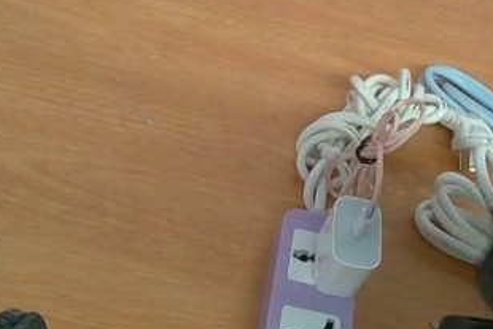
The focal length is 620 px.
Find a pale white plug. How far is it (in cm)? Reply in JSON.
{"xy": [349, 243], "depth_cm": 33.3}
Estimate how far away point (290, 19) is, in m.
0.535
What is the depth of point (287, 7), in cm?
54.3
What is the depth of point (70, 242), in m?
0.373
